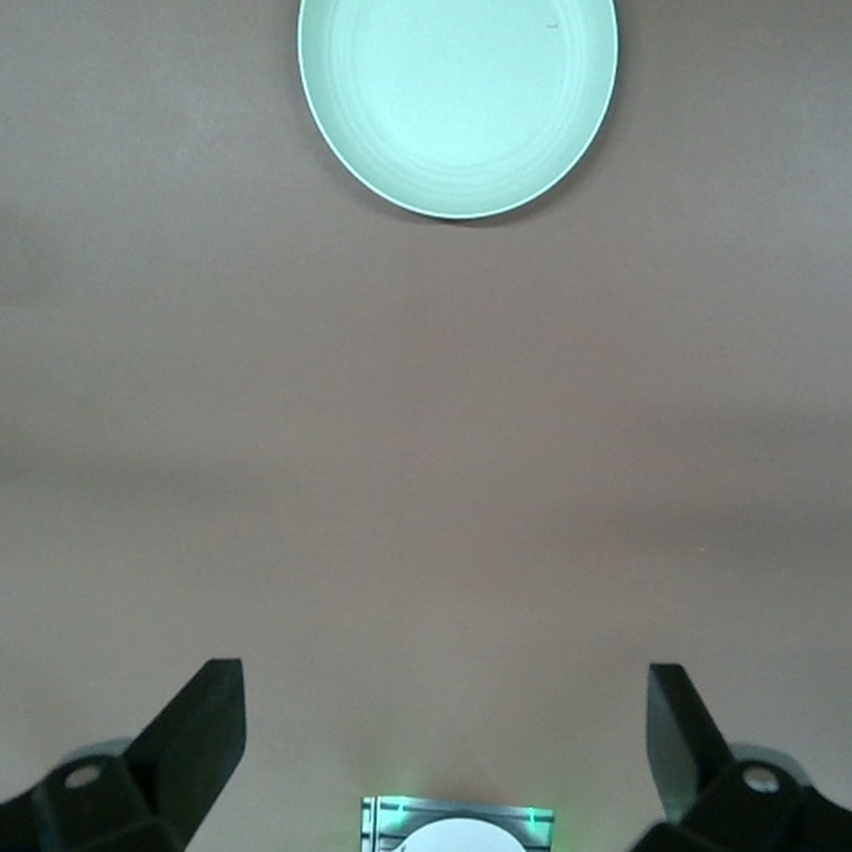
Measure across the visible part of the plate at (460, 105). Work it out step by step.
Actual size ≈ 21.6 cm
Opposite edges: (311, 109), (606, 109)
Size in pixels = 606 − 311 = 295 px
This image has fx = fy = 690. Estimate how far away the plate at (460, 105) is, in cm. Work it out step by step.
Depth = focal length × actual size / size in pixels = 690 × 21.6 / 295 = 50.5 cm
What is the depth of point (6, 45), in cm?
51.0
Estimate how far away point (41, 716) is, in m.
0.668
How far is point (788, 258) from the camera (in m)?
0.540
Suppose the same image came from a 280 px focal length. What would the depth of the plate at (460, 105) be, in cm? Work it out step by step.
Depth = focal length × actual size / size in pixels = 280 × 21.6 / 295 = 20.5 cm
